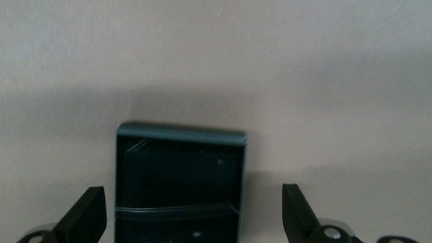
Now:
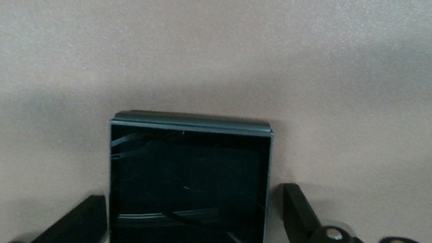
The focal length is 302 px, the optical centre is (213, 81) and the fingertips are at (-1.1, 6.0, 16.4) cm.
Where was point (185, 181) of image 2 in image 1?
[176, 181]
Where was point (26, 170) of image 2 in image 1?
[47, 156]
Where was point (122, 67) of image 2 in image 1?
[125, 71]
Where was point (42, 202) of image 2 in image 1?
[60, 184]
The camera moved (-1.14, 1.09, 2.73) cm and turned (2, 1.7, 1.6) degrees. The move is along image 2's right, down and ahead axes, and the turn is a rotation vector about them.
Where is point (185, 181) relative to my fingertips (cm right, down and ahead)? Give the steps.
Same point in image 1: (176, 181)
Lens distortion: small
Corrected for the turn = (176, 181) rotated by (-2, -1.7, -1.6) degrees = (169, 194)
Parallax in x = 169 - 185 = -16 px
Pixels from centre = 169 - 213 = -44 px
Depth = (focal length × move right - pixels from centre × move ahead) / parallax = (302 × (-1.14) - (-44) × 2.73) / (-16) = (-344.28 - (-120.12)) / (-16) = -224.16 / (-16) = 14.0 cm
Right of the camera = (x - centre x) × depth / focal length = (185 - 213) × 14.0 / 302 = -1.3 cm
Down from the camera = (y - centre y) × depth / focal length = (181 - 81) × 14.0 / 302 = 4.6 cm
Offset = (right, down, depth) - fingertips = (-1.3, 4.6, 14.0) - (-1.1, 6.0, 16.4) = (-0.2, -1.4, -2.4) cm
Between the fingers? maybe
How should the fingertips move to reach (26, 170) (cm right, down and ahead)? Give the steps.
Same point in image 1: (47, 156)
Lens distortion: small, but there's too little parallax to triangulate reliably
Estimated depth ≈ 15.5 cm
Right of the camera = (x - centre x) × depth / focal length = (26 - 213) × 15.5 / 302 = -9.6 cm
Down from the camera = (y - centre y) × depth / focal length = (170 - 81) × 15.5 / 302 = 4.6 cm
Offset = (right, down, depth) - fingertips = (-9.6, 4.6, 15.5) - (-1.1, 6.0, 16.4) = (-8.5, -1.4, -0.9) cm
Between the fingers? no
